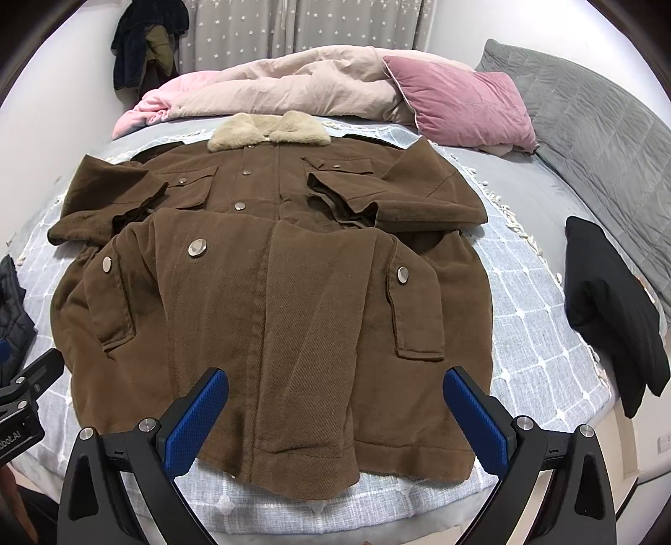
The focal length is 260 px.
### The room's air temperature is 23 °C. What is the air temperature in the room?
23 °C

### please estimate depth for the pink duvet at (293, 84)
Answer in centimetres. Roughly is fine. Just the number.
64

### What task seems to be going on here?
A jacket laid out on a bed seems to be getting folded.

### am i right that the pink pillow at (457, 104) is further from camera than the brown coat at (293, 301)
yes

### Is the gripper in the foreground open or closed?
The gripper is open.

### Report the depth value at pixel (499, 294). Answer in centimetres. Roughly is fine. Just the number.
29

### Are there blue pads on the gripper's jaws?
Yes, the gripper's jaws have blue pads.

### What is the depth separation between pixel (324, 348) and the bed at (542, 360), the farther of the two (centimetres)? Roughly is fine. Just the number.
8

